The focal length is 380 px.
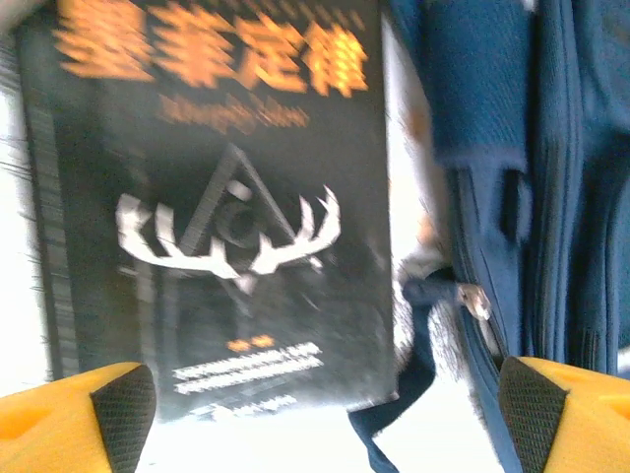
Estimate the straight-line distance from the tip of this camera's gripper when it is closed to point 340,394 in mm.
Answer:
99

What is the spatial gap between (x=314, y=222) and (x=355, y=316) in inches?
1.95

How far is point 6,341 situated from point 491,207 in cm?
20.5

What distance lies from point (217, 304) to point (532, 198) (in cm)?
15.1

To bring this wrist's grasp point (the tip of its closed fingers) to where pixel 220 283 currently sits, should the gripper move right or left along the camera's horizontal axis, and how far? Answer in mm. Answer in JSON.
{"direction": "left", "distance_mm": 42}

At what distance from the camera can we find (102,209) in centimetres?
13.8

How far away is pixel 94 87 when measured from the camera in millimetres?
137

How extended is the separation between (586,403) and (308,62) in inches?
5.97

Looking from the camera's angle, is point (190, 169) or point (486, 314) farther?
point (486, 314)

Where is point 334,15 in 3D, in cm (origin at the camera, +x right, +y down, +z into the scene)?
(0.7, -9.7, 16.7)

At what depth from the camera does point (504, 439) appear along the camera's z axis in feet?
0.744

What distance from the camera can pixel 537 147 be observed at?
174 mm

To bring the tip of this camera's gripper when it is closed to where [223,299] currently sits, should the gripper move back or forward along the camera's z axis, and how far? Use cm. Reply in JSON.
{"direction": "forward", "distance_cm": 6.4}

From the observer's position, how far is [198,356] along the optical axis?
0.509 ft

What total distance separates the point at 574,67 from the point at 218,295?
18.4cm

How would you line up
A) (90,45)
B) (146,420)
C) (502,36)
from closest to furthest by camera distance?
(146,420), (90,45), (502,36)

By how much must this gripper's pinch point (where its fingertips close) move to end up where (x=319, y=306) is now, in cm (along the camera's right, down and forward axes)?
(-0.1, -0.3, 8.0)

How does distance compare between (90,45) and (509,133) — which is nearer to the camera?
(90,45)

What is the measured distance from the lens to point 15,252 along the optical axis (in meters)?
0.140

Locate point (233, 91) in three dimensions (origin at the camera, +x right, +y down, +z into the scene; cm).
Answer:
(-3.4, -5.9, 15.5)

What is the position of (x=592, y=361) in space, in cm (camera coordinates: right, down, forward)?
(13.2, 6.0, 18.2)

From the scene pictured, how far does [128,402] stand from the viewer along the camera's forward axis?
0.083m

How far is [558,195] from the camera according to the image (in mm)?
175

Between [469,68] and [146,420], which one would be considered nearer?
[146,420]

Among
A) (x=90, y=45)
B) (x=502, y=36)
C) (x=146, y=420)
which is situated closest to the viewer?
(x=146, y=420)

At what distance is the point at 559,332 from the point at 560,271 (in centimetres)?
3.0

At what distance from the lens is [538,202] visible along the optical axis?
7.00 inches
